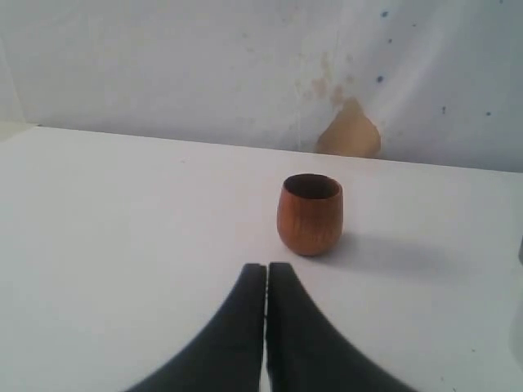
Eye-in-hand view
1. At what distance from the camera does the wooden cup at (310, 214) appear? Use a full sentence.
Along the camera's viewing axis, the wooden cup at (310, 214) is 42.4 cm out.
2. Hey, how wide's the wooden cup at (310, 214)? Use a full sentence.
Width-wise, the wooden cup at (310, 214) comes in at 7.2 cm.
